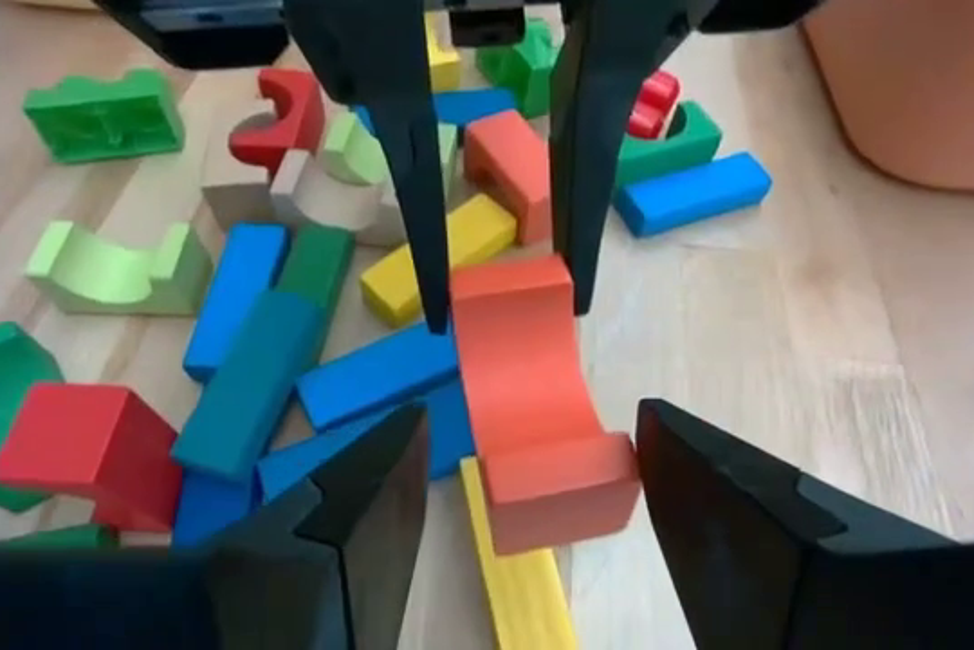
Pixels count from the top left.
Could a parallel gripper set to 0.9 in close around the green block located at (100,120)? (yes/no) No.
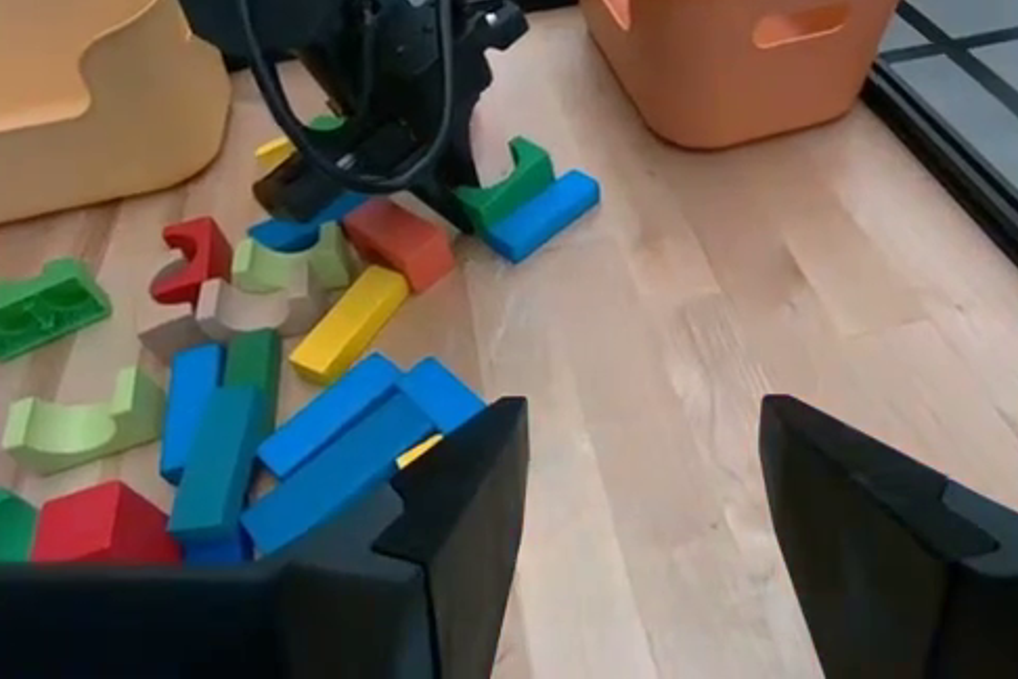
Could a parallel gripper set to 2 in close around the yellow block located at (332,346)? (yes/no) Yes.
